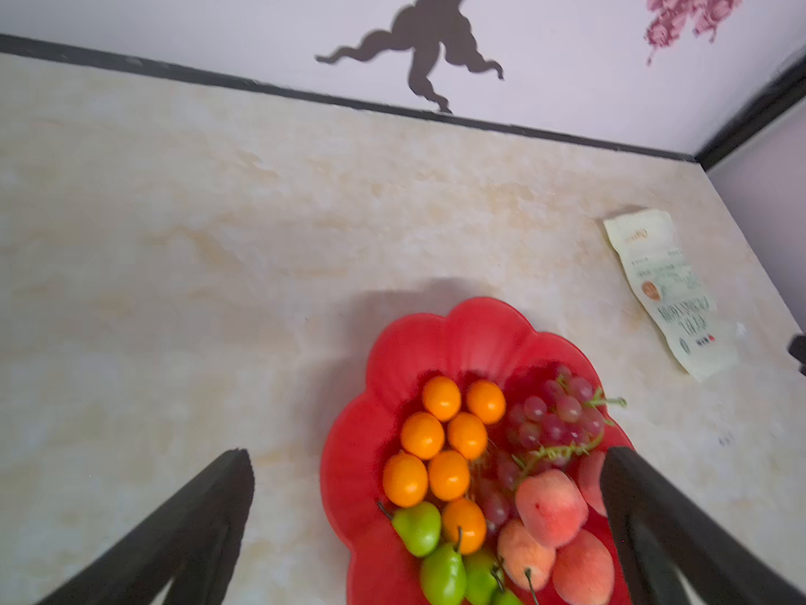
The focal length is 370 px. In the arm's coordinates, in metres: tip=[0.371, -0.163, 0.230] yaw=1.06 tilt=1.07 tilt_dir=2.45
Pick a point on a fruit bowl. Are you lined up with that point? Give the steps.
Fruit bowl: at (363, 440)
Where the gripper would land, going straight down: (337, 502)
Error right in the picture ≈ 0.016 m
Error up in the picture ≈ 0.037 m
Picture right, in the arm's axes = (cos(yaw), sin(yaw)) = (cos(1.06), sin(1.06)) = (0.489, 0.872)
Picture up, in the arm's axes = (-sin(yaw), cos(yaw)) = (-0.872, 0.489)
Move = error right × picture right + error up × picture up = 0.016 × (0.489, 0.872) + 0.037 × (-0.872, 0.489) = (-0.024, 0.032) m
Target = tip + move = (0.371, -0.163) + (-0.024, 0.032) = (0.347, -0.131) m
Distance to move = √((-0.024)² + 0.032²) = 0.040 m
Lined up (within 0.02 m)? 0.040 ≥ 0.02, so no
